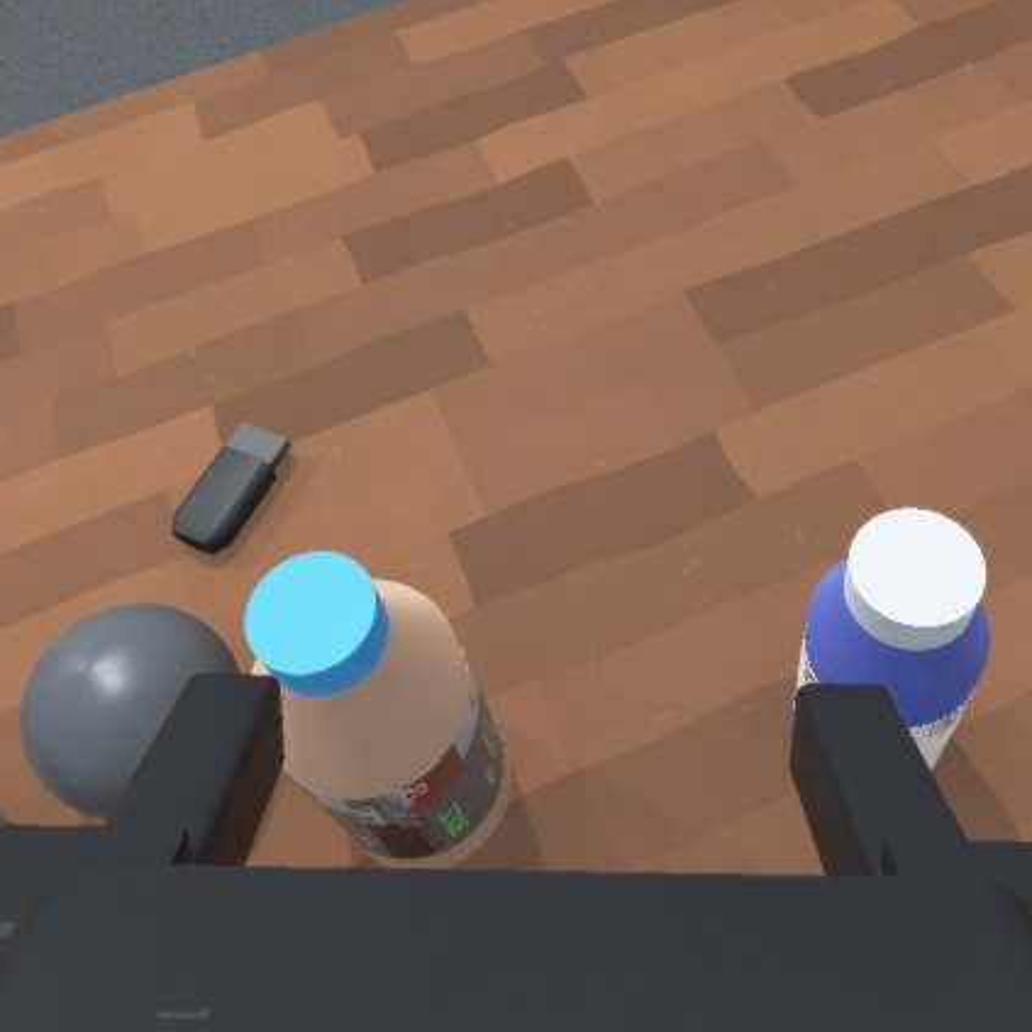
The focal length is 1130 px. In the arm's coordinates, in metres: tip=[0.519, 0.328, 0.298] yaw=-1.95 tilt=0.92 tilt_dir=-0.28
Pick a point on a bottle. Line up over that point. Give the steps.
Bottle: at (379, 711)
Going straight down, the gripper lands at: (642, 1009)
Offset right in the picture ≈ -0.054 m
Offset up in the picture ≈ 0.049 m
Picture right, in the arm's axes = (cos(yaw), sin(yaw)) = (cos(-1.95), sin(-1.95)) = (-0.370, -0.929)
Picture up, in the arm's axes = (-sin(yaw), cos(yaw)) = (0.929, -0.370)
Move = offset right × picture right + offset up × picture up = -0.054 × (-0.370, -0.929) + 0.049 × (0.929, -0.370) = (0.066, 0.032) m
Goal = tip + move = (0.519, 0.328) + (0.066, 0.032) = (0.585, 0.360) m
Length of the move = √(0.066² + 0.032²) = 0.073 m
Lined up before moving (within 0.02 m)? 0.073 ≥ 0.02, so no
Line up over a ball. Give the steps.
Ball: at (111, 696)
Going straight down, the gripper lands at: (642, 1009)
Offset right in the picture ≈ -0.142 m
Offset up in the picture ≈ 0.070 m
Picture right, in the arm's axes = (cos(yaw), sin(yaw)) = (cos(-1.95), sin(-1.95)) = (-0.370, -0.929)
Picture up, in the arm's axes = (-sin(yaw), cos(yaw)) = (0.929, -0.370)
Move = offset right × picture right + offset up × picture up = -0.142 × (-0.370, -0.929) + 0.070 × (0.929, -0.370) = (0.118, 0.106) m
Goal = tip + move = (0.519, 0.328) + (0.118, 0.106) = (0.637, 0.434) m
Length of the move = √(0.118² + 0.106²) = 0.159 m
Lined up before moving (within 0.02 m)? 0.159 ≥ 0.02, so no
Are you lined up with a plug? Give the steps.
Plug: at (230, 489)
Going straight down, the gripper lands at: (642, 1009)
Offset right in the picture ≈ -0.142 m
Offset up in the picture ≈ 0.168 m
Picture right, in the arm's axes = (cos(yaw), sin(yaw)) = (cos(-1.95), sin(-1.95)) = (-0.370, -0.929)
Picture up, in the arm's axes = (-sin(yaw), cos(yaw)) = (0.929, -0.370)
Move = offset right × picture right + offset up × picture up = -0.142 × (-0.370, -0.929) + 0.168 × (0.929, -0.370) = (0.209, 0.070) m
Goal = tip + move = (0.519, 0.328) + (0.209, 0.070) = (0.728, 0.398) m
Length of the move = √(0.209² + 0.070²) = 0.220 m
Lined up (within 0.02 m)? 0.220 ≥ 0.02, so no
